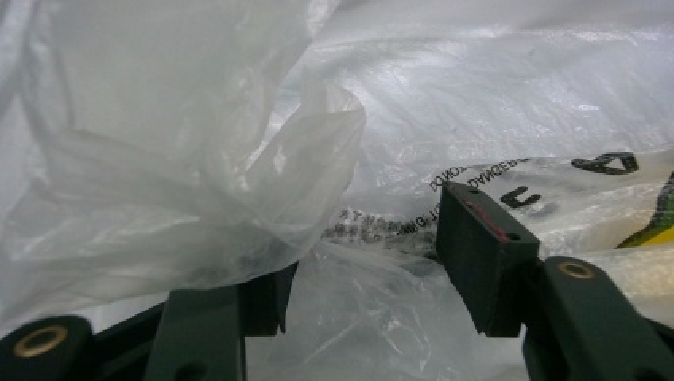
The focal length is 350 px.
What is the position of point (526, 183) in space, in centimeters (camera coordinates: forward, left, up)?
(11.0, -6.1, 0.2)

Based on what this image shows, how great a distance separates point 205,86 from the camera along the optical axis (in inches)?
4.86

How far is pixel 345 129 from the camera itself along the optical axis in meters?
0.11

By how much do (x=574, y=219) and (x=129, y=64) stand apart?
16.1 cm

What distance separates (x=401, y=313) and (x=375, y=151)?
0.05 m

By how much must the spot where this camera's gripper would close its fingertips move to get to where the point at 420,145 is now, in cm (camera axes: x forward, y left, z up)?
(0.1, -1.8, 2.3)

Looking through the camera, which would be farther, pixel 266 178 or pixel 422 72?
pixel 422 72

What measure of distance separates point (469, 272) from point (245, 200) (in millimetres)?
62

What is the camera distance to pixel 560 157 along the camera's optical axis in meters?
0.11

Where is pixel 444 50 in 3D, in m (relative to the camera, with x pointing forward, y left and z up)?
(0.146, -0.046, 0.060)

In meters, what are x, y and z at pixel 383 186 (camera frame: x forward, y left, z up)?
(0.109, -0.015, 0.001)

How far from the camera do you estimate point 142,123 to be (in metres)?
0.12

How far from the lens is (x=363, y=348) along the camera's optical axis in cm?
9.7

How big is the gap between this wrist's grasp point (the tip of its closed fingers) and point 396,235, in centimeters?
1.2

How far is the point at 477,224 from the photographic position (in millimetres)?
79

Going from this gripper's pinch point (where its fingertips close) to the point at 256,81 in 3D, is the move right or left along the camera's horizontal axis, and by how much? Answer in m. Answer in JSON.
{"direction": "left", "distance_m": 0.039}

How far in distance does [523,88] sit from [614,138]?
1.46 inches

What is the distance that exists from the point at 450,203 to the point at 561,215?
0.04 m

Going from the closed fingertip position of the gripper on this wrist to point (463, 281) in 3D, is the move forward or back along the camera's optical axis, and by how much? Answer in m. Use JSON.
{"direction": "back", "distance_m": 0.026}

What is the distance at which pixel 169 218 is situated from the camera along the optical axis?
0.10 meters

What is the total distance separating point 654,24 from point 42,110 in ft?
0.80

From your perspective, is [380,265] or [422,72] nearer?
[380,265]

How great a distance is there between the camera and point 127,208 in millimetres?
97

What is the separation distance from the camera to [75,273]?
92 millimetres

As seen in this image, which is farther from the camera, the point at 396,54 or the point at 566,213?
the point at 396,54
